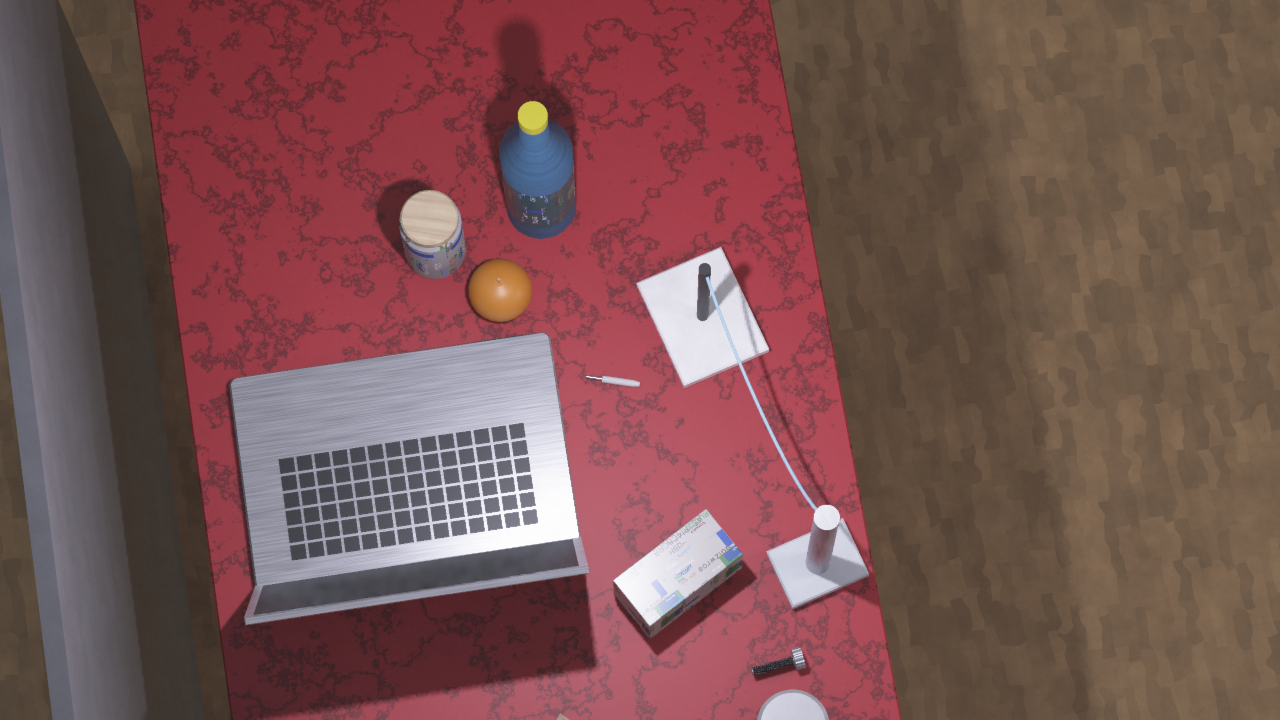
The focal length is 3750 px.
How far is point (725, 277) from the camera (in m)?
4.027
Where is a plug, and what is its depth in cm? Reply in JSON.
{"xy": [615, 380], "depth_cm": 400.5}
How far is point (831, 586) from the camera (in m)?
3.938
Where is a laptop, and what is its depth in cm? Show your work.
Pixel: (405, 477)
Edge pixels: (244, 500), (567, 451)
Size in the image = √((567 - 244)² + (500 - 451)²) = 327 px
True size ≈ 34.6 cm
Distance from the camera = focal length · true size / size in the image = 3750 · 34.6 / 327 = 396.8 cm
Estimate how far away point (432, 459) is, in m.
3.977
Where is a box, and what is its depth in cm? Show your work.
Pixel: (677, 573)
Edge pixels: (628, 611), (727, 535)
Size in the image = √((727 - 628)² + (611 - 535)²) = 125 px
True size ≈ 13.0 cm
Distance from the camera = focal length · true size / size in the image = 3750 · 13.0 / 125 = 390.0 cm
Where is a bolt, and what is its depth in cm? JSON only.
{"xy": [782, 663], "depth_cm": 391.6}
